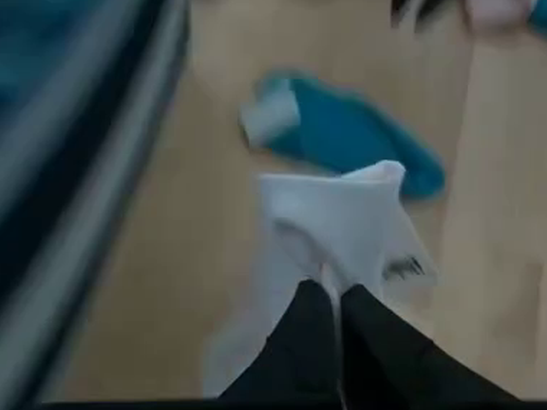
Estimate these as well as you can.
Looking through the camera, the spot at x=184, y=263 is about 363 millimetres away.
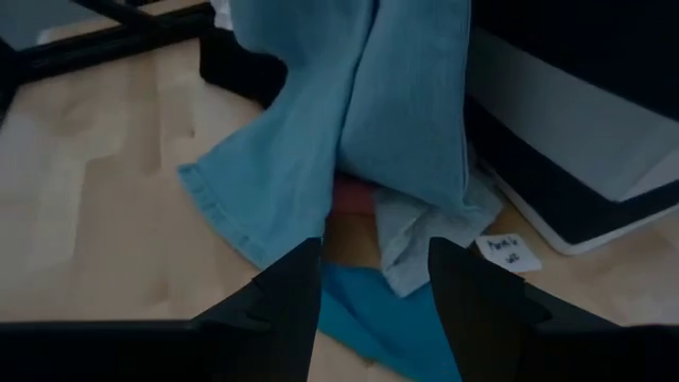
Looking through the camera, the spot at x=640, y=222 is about 257 millimetres away.
